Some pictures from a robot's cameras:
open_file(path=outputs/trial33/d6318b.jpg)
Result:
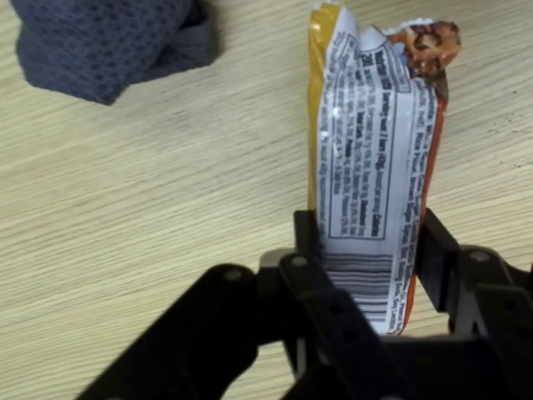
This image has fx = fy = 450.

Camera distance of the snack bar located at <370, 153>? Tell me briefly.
Maybe 13.8 centimetres.

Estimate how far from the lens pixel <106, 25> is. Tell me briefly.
Close to 18.5 centimetres.

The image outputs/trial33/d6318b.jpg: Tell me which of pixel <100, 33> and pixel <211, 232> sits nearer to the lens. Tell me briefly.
That's pixel <100, 33>.

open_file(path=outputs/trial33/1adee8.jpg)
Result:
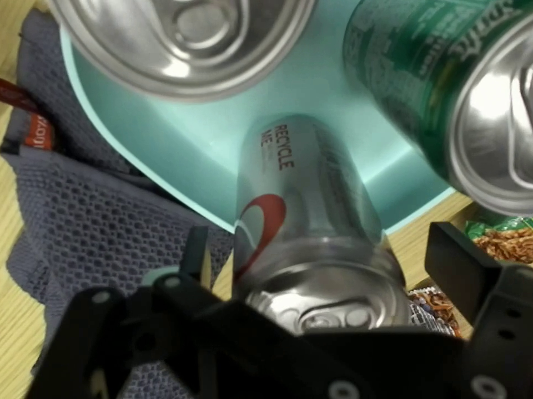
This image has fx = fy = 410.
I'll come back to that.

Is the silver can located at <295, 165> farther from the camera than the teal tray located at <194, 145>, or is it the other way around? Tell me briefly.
The farther one is the teal tray.

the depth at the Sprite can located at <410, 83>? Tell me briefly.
Roughly 11.1 centimetres.

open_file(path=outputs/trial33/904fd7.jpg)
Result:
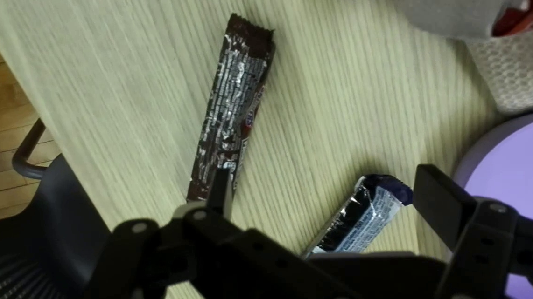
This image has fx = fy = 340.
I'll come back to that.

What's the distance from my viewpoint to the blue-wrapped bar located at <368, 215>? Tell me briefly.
Approximately 25.1 centimetres.

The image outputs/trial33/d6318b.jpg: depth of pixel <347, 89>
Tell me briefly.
It's about 13.2 centimetres away.

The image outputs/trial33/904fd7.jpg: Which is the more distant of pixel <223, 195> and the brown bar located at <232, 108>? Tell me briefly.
That's the brown bar located at <232, 108>.

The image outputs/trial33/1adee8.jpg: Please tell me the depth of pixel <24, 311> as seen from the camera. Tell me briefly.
That's 26.7 centimetres.

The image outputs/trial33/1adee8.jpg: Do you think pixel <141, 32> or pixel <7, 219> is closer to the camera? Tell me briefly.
The closer one is pixel <141, 32>.

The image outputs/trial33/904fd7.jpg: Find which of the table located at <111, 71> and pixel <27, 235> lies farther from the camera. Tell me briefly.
The more distant is pixel <27, 235>.

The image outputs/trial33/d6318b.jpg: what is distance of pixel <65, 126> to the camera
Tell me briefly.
I'd say 27.7 centimetres.

